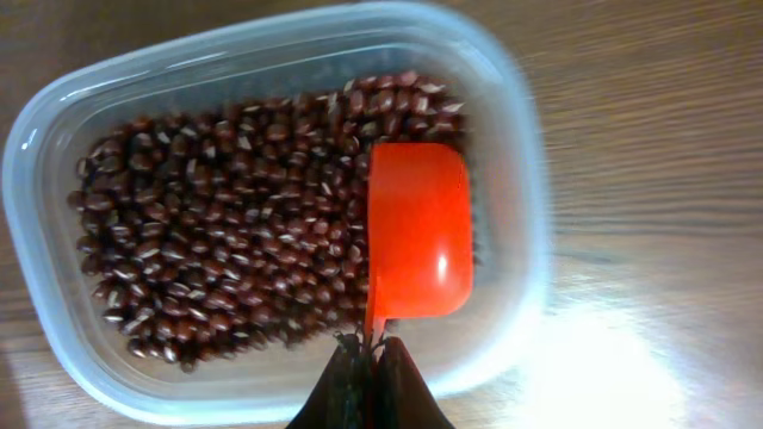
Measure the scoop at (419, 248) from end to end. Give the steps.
True span ≈ 5.6 cm
Edge pixels: (418, 316), (423, 143)
Span in pixels = sqrt((423 - 418)^2 + (316 - 143)^2) = 173 px
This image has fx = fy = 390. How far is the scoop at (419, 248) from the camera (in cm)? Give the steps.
Depth = focal length * true span / span in pixels = 390 * 5.6 / 173 = 12.6 cm
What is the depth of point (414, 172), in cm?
12.1
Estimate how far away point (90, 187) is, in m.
0.130
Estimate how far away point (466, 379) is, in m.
0.191
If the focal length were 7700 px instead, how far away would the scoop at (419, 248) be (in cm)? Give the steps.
Depth = focal length * true span / span in pixels = 7700 * 5.6 / 173 = 249.2 cm
